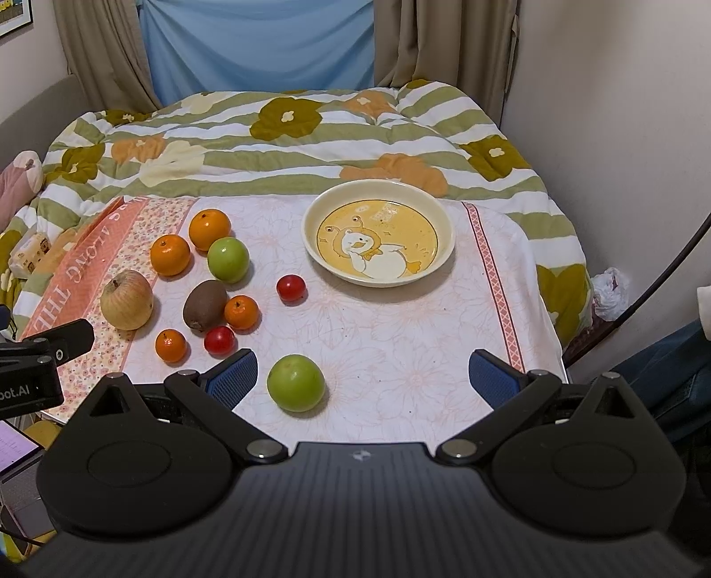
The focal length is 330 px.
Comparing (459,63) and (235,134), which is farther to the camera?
(459,63)

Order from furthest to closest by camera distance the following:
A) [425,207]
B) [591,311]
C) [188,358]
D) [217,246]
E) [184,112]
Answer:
1. [184,112]
2. [591,311]
3. [425,207]
4. [217,246]
5. [188,358]

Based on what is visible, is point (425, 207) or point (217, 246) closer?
point (217, 246)

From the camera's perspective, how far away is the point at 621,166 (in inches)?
26.95

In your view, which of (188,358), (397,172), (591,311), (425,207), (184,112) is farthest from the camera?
(184,112)

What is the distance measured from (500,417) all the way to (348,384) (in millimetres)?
264

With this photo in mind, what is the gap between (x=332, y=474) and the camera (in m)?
0.050

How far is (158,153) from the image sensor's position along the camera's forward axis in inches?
36.67

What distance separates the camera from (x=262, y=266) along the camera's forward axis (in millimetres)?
412

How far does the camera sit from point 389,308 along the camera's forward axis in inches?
14.78

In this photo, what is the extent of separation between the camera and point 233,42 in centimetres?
120.6

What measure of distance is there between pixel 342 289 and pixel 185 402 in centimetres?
32.0

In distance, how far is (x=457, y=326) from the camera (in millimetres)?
361

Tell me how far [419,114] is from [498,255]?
884 millimetres

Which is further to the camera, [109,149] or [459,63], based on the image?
[459,63]

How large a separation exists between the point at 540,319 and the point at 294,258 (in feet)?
1.007

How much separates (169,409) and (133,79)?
173.5 centimetres

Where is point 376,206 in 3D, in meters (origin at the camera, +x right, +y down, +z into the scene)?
(0.025, -0.099, 0.483)

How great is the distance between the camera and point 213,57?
1244 mm

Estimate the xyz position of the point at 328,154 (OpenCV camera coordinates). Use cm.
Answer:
(-8.9, -34.1, 90.4)

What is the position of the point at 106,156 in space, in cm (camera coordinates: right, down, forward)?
(-89.8, -41.5, 87.1)

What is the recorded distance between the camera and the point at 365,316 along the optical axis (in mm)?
368

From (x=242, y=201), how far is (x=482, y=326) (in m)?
0.399
